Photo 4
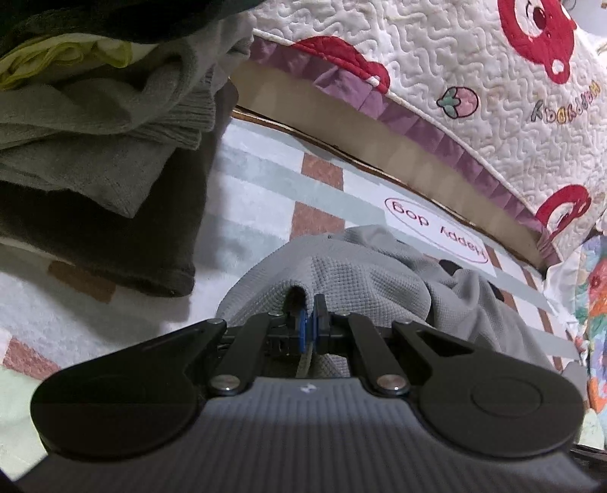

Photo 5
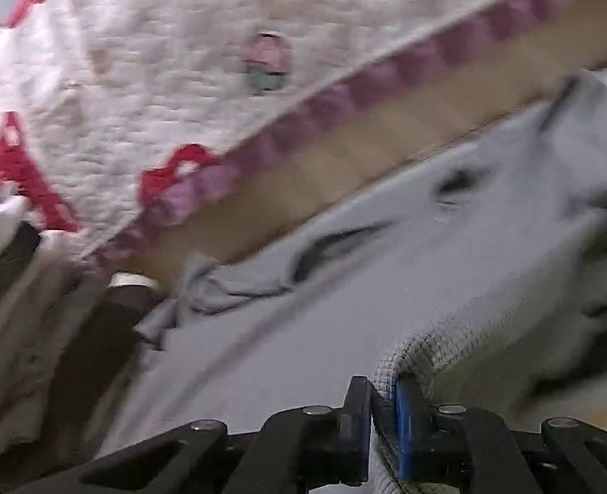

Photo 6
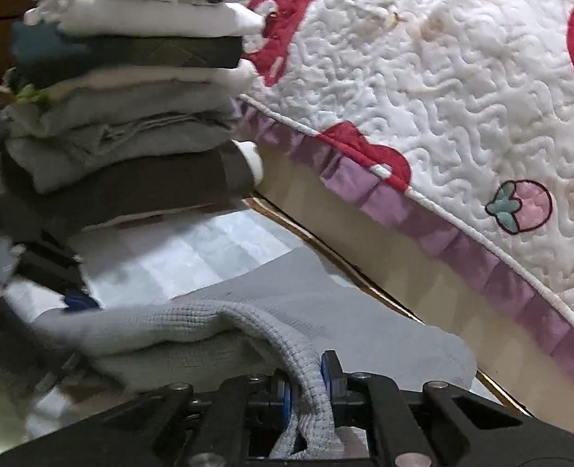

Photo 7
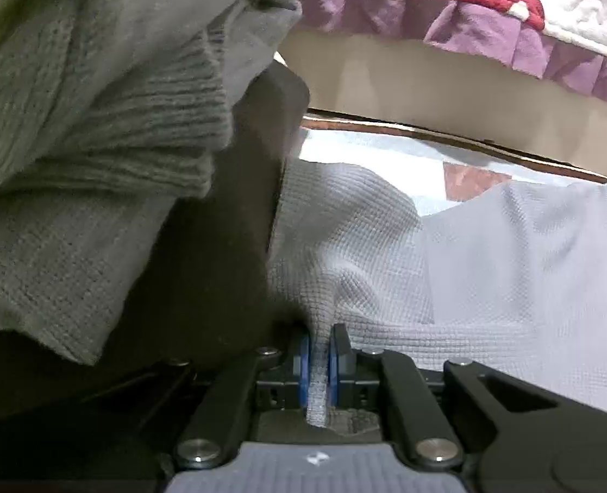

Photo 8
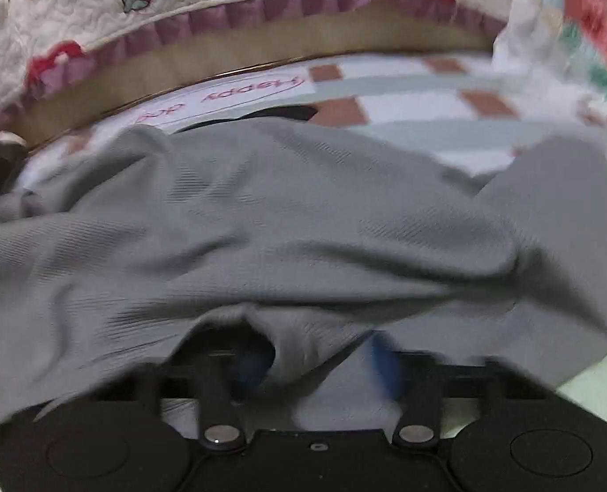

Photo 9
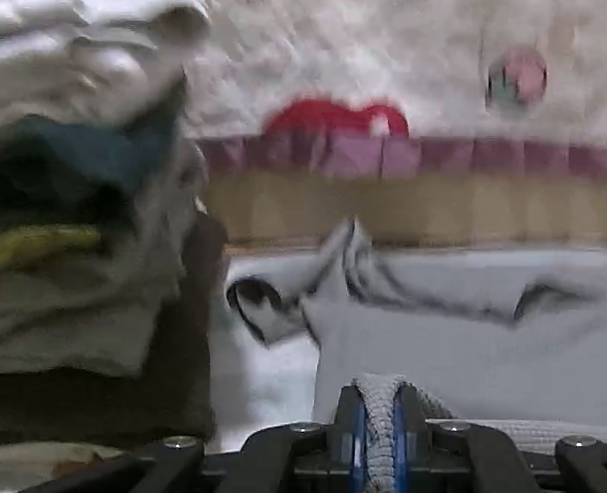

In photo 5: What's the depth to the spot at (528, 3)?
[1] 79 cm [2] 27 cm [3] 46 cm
3

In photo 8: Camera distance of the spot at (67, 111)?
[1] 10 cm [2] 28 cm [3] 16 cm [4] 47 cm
4

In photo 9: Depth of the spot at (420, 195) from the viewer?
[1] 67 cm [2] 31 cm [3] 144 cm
1

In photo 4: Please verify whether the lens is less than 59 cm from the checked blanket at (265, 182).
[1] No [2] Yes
2

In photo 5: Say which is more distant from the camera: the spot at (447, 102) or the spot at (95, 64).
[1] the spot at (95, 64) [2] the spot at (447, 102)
1

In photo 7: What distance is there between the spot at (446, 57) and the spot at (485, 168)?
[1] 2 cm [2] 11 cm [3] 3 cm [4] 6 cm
2

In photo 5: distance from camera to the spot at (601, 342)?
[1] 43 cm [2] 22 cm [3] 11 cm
2

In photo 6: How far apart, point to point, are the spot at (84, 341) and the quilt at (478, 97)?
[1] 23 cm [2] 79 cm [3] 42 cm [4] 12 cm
3

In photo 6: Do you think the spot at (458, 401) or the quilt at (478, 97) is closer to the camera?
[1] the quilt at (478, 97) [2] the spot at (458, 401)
2

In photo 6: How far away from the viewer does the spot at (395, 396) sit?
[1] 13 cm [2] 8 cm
2

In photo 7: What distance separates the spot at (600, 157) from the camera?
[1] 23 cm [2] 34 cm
2

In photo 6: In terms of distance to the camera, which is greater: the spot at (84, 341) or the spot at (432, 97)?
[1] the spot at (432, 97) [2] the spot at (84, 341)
1

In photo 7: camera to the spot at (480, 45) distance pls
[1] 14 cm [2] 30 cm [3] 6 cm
2

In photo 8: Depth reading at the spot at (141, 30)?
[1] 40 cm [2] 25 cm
1

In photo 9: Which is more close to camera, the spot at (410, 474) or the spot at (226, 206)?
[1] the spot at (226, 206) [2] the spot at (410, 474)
2

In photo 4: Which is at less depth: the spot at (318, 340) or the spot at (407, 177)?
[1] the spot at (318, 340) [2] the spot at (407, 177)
1

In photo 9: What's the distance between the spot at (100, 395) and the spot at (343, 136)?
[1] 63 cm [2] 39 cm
2

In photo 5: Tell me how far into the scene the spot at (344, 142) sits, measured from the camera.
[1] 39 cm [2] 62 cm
2

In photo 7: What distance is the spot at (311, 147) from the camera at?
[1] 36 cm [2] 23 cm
1

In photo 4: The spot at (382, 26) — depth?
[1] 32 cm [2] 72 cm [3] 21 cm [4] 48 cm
1

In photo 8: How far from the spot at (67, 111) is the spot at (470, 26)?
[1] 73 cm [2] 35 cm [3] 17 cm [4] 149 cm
1

